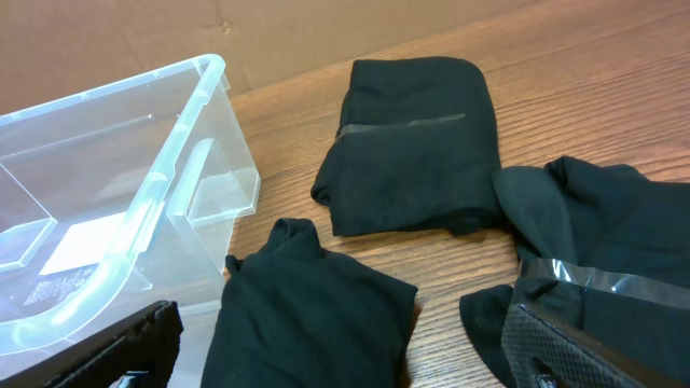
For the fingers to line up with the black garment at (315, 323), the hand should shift 1.6 centimeters left.
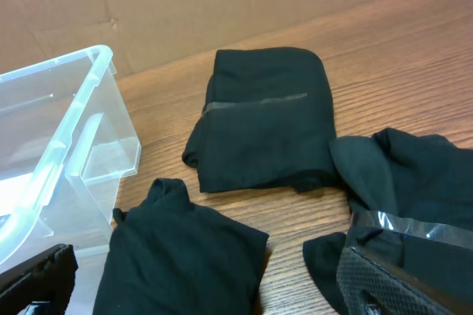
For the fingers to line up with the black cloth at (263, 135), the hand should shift 5.7 centimeters right.
